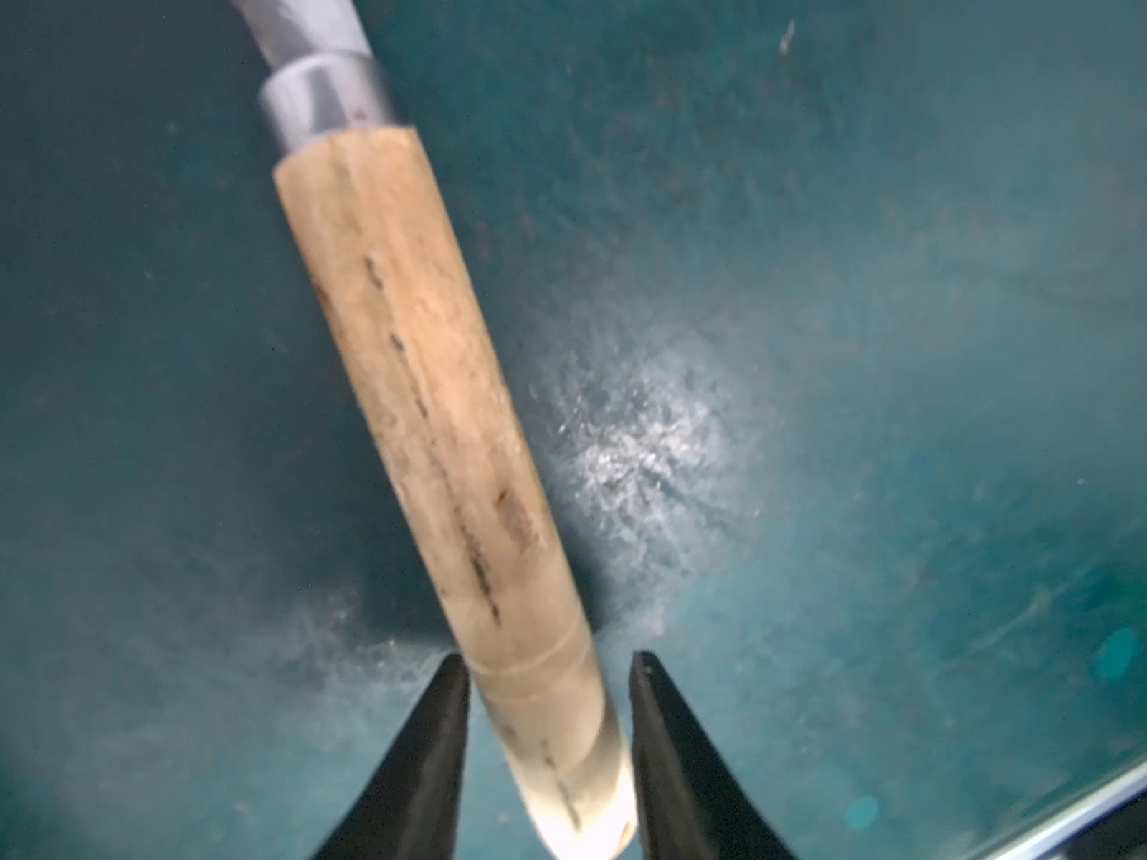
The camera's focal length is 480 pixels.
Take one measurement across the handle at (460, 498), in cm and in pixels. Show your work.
Real span ≈ 2.1 cm
Edges: (407, 519), (535, 471)
Apparent span = √((535 − 407)² + (519 − 471)²) = 137 px
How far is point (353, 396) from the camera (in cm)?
8.5
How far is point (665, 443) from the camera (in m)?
0.10
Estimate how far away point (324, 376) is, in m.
0.08
